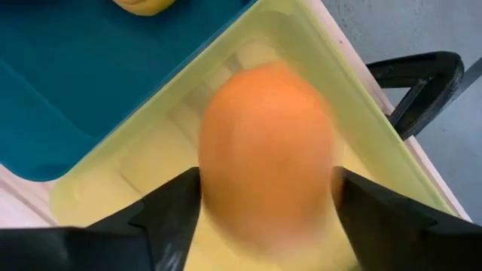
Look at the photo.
[request] Find the distance between the orange @ [265, 153] and the camera. Use metres. Reply in plain English.
[reply] 0.09 metres from the camera.
